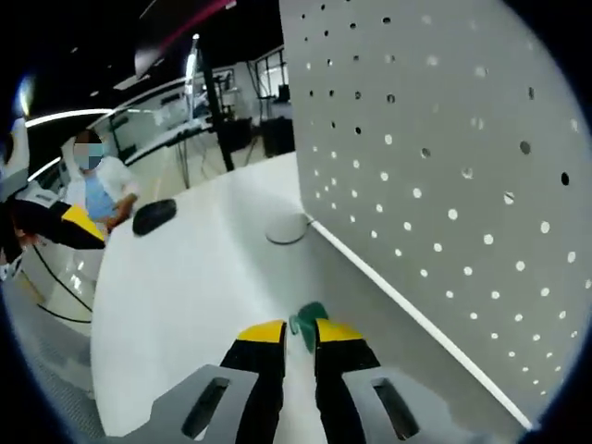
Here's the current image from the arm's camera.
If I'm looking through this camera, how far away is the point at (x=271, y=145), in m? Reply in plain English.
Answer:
Measured from the camera, the point at (x=271, y=145) is 2.354 m away.
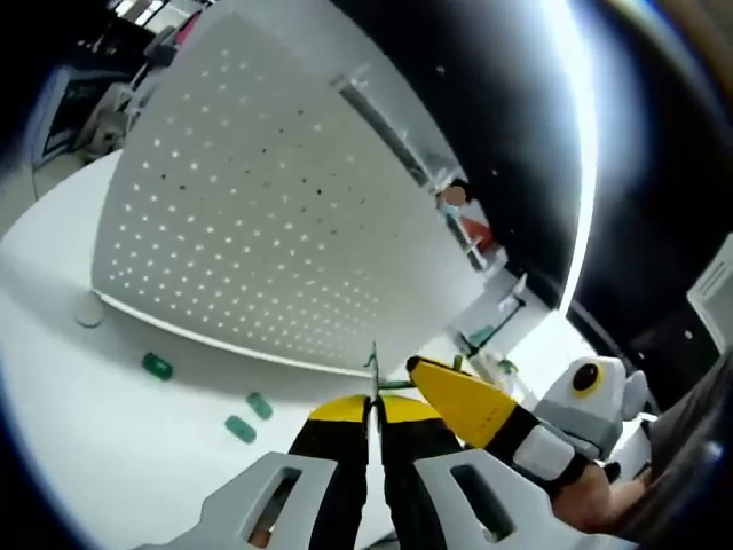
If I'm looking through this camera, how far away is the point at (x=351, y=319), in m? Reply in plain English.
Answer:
Measured from the camera, the point at (x=351, y=319) is 0.419 m away.
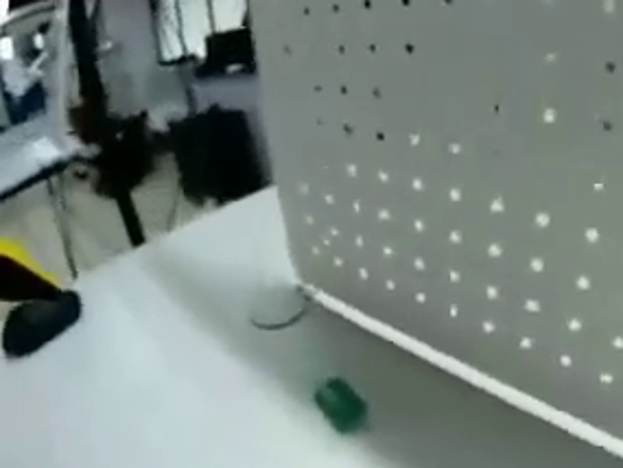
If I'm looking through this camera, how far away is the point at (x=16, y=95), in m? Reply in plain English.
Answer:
Measured from the camera, the point at (x=16, y=95) is 3.964 m away.
